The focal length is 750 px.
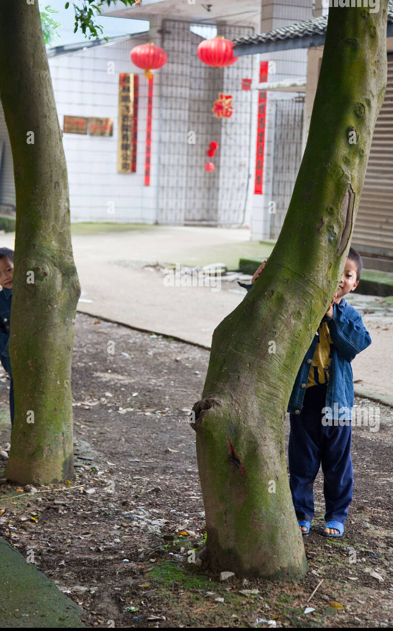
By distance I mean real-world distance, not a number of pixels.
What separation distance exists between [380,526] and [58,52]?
1907cm

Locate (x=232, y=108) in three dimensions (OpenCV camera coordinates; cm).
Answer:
(100, -571, 2055)

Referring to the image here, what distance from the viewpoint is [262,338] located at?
3119 millimetres

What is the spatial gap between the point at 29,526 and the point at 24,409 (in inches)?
28.3

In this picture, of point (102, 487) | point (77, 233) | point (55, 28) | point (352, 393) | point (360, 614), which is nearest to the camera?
point (360, 614)

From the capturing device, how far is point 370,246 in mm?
12944

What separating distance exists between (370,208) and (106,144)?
10529mm

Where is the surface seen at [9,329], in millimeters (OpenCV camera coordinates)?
(-1184, 92, 4726)

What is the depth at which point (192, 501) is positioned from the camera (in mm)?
4264

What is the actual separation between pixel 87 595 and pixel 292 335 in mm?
1378

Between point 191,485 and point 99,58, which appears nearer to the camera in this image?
point 191,485

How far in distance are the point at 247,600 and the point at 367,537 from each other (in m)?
0.94

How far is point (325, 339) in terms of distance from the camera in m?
3.69

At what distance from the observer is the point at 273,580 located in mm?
3087

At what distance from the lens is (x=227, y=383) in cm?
313

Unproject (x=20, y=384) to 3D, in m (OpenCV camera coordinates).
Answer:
(-1.01, 0.40, 4.31)

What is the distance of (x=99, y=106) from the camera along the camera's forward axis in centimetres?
2100

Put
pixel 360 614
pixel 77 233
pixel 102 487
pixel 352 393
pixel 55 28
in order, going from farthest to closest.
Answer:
pixel 77 233, pixel 55 28, pixel 102 487, pixel 352 393, pixel 360 614

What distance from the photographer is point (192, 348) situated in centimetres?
812

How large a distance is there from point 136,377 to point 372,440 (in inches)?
97.2

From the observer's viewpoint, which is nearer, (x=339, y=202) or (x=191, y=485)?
(x=339, y=202)

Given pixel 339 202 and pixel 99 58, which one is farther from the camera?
pixel 99 58

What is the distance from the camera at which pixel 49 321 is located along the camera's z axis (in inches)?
169
